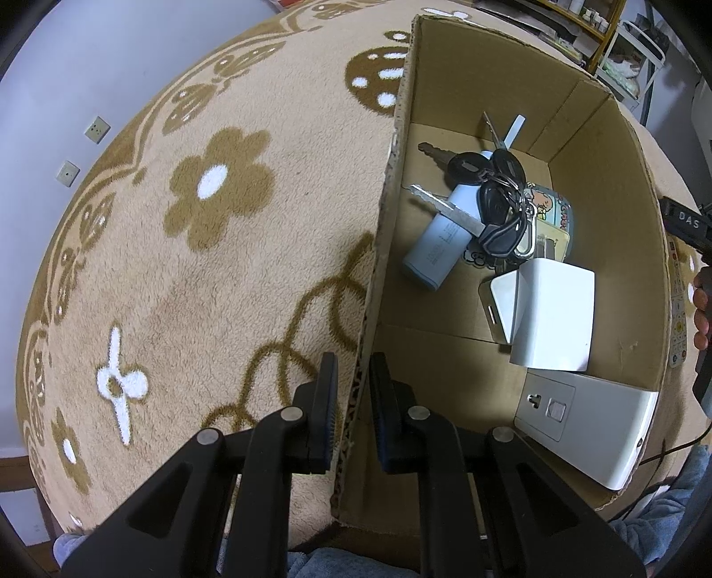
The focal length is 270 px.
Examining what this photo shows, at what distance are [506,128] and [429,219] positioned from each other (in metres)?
0.11

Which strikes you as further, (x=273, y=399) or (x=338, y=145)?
(x=338, y=145)

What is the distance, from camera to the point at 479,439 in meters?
0.07

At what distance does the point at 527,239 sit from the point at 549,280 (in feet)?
0.11

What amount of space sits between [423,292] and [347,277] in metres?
0.05

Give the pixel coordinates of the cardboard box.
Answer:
[623, 187]

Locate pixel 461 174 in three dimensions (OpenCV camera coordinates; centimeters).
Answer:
(7.0, -7.5, 15.6)

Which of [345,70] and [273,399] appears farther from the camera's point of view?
[345,70]

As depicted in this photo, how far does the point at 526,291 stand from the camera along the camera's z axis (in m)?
0.14

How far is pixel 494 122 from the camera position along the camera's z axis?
165 mm

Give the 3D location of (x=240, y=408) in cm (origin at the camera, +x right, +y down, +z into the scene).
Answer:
(-7.9, 8.4, 17.1)

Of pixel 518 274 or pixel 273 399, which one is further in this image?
pixel 273 399

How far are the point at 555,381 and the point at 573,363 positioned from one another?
0.065ft

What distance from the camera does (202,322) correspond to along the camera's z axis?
182mm

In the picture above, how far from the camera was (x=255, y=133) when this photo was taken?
0.21 meters

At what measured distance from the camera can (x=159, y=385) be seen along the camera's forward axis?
176 mm

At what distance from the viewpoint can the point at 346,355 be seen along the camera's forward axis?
0.17m

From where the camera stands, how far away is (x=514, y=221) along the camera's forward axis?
140 mm
